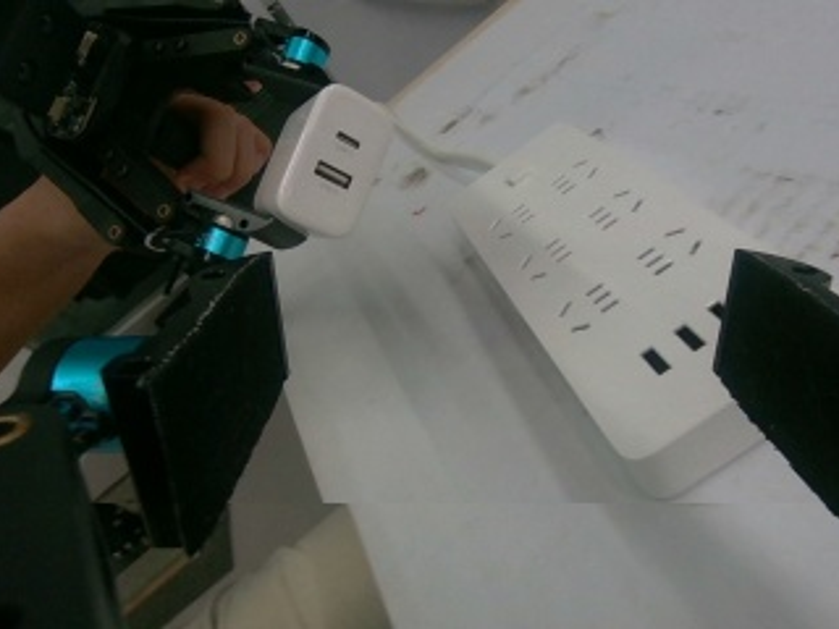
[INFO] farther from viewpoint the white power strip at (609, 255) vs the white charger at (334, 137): The white power strip
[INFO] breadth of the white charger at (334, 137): 3.6cm
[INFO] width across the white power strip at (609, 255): 8.4cm
